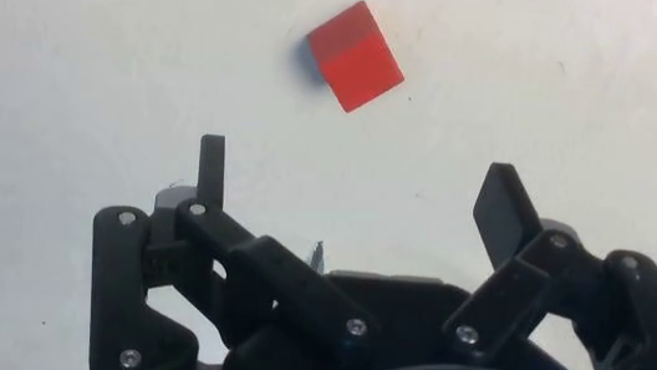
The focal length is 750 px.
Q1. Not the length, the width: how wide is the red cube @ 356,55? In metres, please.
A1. 0.051

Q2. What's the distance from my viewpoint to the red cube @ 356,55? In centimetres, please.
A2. 54.2

